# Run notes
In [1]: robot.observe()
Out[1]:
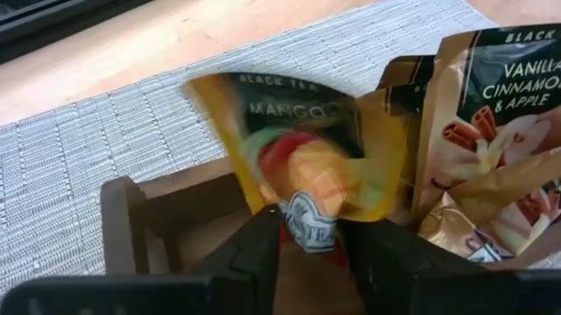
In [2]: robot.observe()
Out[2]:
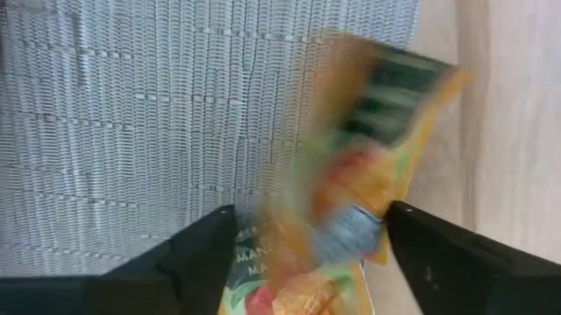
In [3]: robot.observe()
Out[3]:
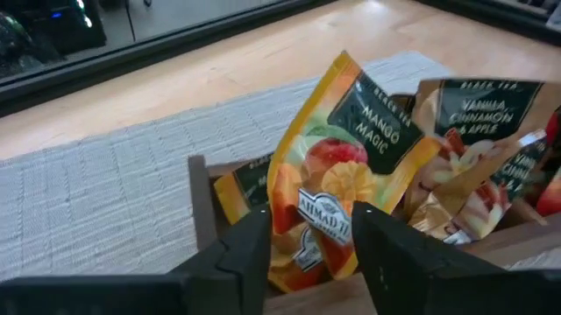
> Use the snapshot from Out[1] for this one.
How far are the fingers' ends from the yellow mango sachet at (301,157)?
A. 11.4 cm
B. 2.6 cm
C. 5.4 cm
B. 2.6 cm
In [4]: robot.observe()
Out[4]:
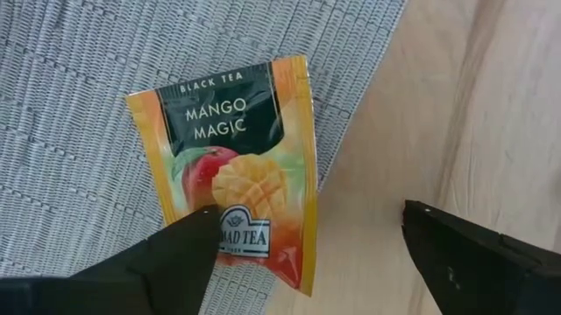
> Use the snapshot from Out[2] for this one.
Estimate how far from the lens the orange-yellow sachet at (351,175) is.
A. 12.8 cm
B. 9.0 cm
B. 9.0 cm
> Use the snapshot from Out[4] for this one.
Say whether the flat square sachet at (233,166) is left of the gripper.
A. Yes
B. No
A. Yes
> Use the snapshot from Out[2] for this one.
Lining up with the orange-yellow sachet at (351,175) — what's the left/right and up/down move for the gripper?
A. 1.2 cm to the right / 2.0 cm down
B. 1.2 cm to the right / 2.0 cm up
B. 1.2 cm to the right / 2.0 cm up
